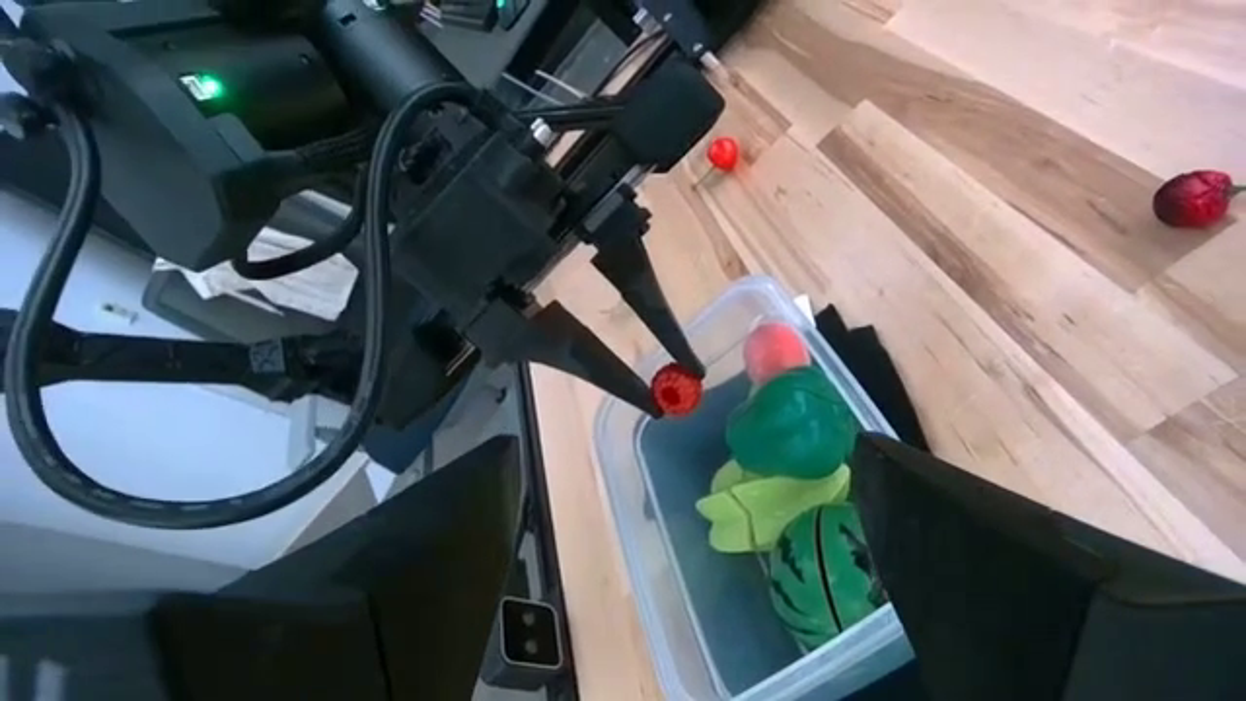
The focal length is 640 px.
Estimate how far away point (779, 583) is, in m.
0.242
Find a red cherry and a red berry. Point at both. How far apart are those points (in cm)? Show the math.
Red cherry: pixel (725, 148), depth ~ 48.7 cm
Red berry: pixel (676, 388), depth ~ 27.3 cm
Offset across the image ~ 18.0 cm
Depth offset = 48.7 - 27.3 = 21.4 cm
Straight-line distance = sqrt(offset across the image**2 + depth offset**2) = sqrt(18.0**2 + 21.4**2) = 28.0 cm
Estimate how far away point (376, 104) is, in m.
0.202
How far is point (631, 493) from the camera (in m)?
0.307
